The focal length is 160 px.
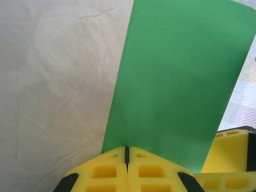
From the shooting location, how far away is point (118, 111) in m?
0.079

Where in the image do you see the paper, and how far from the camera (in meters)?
(180,80), 0.090 meters

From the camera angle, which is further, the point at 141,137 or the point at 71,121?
the point at 141,137

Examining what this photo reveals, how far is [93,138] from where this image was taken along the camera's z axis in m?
0.076

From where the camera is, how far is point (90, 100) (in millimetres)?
69

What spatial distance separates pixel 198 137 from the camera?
0.111 m

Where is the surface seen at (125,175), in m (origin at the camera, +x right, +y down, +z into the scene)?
(0.000, 0.031, 0.062)

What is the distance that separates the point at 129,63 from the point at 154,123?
39 mm

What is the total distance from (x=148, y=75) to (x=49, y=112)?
0.049m

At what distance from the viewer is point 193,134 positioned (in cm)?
10.8

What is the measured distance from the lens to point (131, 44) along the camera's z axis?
7.3 cm

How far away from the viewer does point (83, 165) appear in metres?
0.069

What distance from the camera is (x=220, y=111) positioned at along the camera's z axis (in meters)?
0.110

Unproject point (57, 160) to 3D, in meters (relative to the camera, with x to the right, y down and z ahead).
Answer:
(-0.029, 0.027, 0.066)

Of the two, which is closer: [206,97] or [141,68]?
[141,68]

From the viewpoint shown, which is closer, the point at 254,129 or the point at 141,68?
the point at 141,68

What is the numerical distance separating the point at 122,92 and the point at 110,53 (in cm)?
2.0
